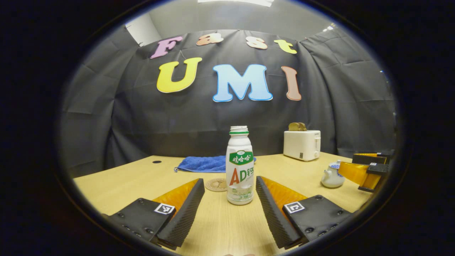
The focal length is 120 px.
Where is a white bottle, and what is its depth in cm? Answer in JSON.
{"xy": [239, 152], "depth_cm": 21.4}
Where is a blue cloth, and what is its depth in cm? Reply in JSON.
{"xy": [194, 164], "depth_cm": 46.9}
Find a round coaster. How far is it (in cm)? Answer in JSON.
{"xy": [215, 185], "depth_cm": 33.3}
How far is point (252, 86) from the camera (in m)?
0.663
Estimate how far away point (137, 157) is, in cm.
65.8
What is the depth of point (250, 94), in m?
0.665
